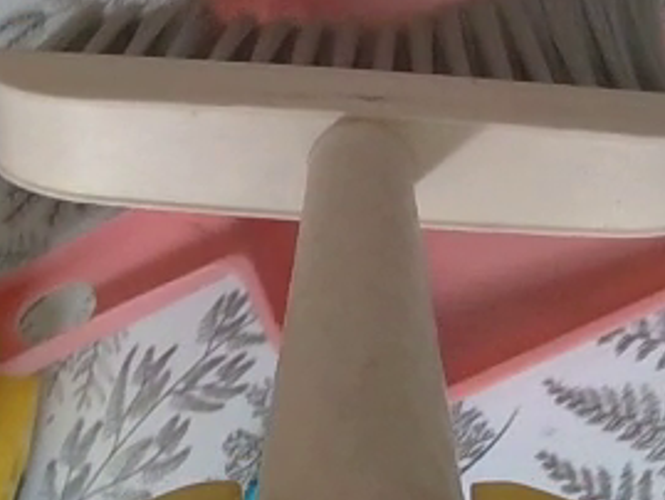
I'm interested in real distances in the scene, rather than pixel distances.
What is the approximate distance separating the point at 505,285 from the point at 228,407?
8.7 cm

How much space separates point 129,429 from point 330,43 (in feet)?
0.457

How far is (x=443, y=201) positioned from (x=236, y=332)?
11.2 centimetres

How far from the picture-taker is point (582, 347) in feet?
0.805

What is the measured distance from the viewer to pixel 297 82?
186 millimetres

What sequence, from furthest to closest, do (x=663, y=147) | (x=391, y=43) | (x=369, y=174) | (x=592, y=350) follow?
(x=592, y=350) → (x=391, y=43) → (x=663, y=147) → (x=369, y=174)

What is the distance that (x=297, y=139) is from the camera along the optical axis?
0.182 m

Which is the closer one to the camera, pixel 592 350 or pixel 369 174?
pixel 369 174

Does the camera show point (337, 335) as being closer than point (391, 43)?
Yes

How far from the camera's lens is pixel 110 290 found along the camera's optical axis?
0.262 m

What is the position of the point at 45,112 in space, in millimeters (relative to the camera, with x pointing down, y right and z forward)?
(-26, -55, 184)

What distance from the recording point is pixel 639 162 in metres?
0.185

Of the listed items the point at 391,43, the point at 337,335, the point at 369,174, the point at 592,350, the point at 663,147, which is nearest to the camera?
the point at 337,335

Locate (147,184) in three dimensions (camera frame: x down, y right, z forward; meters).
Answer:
(-0.013, -0.036, 0.189)

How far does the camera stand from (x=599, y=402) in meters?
0.243

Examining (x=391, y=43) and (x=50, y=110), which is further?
(x=391, y=43)

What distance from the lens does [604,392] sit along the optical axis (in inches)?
9.55

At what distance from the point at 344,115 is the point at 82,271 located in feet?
0.373

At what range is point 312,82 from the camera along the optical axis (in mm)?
186

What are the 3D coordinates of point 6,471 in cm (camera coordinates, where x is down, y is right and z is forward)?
(6.1, -9.0, 27.3)

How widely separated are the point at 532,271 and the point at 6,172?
0.434 ft

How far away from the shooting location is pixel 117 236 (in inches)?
10.33

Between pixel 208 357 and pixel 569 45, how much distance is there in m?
0.137
